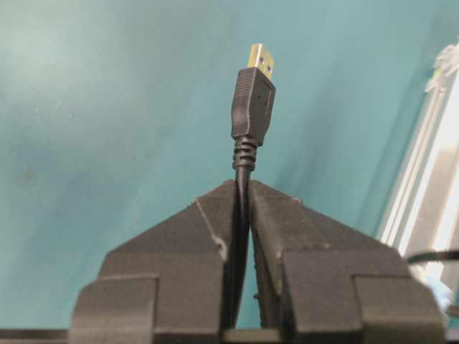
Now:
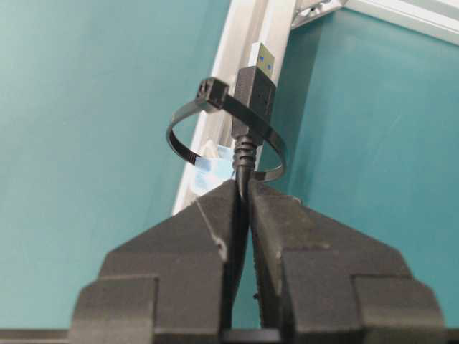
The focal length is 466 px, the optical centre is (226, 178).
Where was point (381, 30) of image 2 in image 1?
out of view
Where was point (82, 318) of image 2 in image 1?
on the gripper
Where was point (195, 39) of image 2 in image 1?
[389, 147]
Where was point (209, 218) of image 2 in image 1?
on the gripper
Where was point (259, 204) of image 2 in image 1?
on the gripper
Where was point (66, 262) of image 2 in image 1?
out of view
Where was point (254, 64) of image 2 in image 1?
moved
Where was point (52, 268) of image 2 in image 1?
out of view
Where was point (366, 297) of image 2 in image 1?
on the gripper
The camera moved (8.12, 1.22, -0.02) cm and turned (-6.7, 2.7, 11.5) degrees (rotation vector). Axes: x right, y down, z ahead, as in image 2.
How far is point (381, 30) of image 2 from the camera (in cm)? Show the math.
Same point in image 1: out of view, so can't triangulate
Depth ≈ 26.1 cm
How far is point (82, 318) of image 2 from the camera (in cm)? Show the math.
Same point in image 1: it moves with the camera, so can't triangulate
Depth ≈ 6.7 cm
